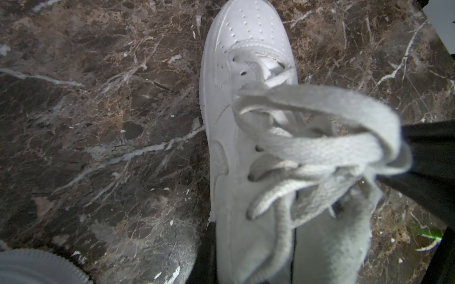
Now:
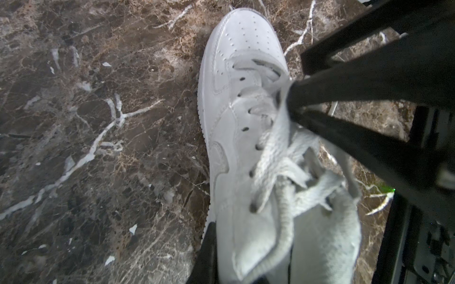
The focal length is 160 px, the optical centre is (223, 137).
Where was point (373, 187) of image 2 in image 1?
[426, 227]
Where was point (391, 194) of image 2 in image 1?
[439, 238]
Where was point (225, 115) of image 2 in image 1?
moved
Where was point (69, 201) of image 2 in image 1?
[191, 156]
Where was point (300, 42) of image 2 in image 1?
[393, 76]
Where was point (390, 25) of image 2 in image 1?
moved
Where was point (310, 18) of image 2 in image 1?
[406, 55]
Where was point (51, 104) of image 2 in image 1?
[189, 64]
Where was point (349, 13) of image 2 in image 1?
[439, 61]
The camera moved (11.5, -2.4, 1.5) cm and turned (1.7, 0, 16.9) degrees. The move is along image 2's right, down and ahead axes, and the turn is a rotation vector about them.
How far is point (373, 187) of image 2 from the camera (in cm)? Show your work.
Same point in image 1: (426, 227)
Lens distortion: small, but non-square pixels can throw off triangulation
Depth ≈ 21.1 cm
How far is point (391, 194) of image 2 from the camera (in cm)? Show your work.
Same point in image 1: (439, 238)
Lens distortion: small, but non-square pixels can throw off triangulation
Depth ≈ 21.4 cm
